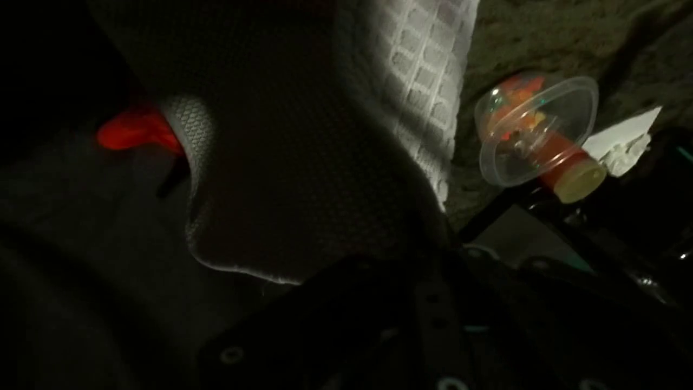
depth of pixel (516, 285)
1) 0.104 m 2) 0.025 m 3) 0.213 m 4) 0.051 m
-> 1) 0.104 m
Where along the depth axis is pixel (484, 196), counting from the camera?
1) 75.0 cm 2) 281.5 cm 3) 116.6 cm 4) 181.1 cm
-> 1) 75.0 cm
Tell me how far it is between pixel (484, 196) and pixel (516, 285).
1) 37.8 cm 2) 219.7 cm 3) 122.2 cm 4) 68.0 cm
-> 4) 68.0 cm
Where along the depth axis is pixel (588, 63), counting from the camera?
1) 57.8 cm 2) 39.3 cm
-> 1) 57.8 cm
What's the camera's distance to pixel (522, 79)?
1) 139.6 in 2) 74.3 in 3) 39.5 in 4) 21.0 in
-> 4) 21.0 in
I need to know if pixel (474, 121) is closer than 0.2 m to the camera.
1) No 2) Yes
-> 1) No
